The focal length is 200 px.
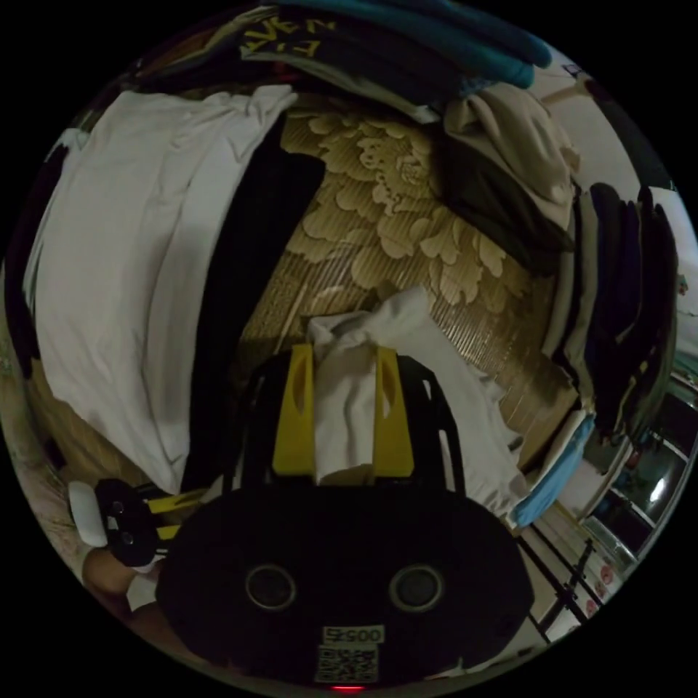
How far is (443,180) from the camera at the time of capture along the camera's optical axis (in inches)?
6.74

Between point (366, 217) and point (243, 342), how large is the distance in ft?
0.544

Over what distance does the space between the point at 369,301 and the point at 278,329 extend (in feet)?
0.290

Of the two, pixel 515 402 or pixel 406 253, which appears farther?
pixel 515 402

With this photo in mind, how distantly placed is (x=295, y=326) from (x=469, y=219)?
226 mm

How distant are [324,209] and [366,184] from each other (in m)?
0.053

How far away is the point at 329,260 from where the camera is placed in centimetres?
17.4

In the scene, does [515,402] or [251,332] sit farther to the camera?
[515,402]

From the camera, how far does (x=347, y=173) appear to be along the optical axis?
6.15 inches

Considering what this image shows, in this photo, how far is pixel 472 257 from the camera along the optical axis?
19.5 cm

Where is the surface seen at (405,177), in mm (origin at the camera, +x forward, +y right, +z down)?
(166, 59, -190)

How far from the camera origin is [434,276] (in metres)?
0.192

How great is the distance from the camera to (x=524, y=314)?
22.6 centimetres

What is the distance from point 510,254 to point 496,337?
11.5cm

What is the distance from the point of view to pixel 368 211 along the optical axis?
0.554 feet

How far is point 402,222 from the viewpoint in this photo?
6.93 inches

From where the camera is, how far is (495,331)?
0.719 feet

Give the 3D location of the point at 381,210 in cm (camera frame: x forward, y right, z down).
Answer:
(17.0, 3.0, -14.1)

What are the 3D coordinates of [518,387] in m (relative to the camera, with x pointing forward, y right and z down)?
(0.252, 0.263, 0.052)

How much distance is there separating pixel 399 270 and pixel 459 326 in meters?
0.093
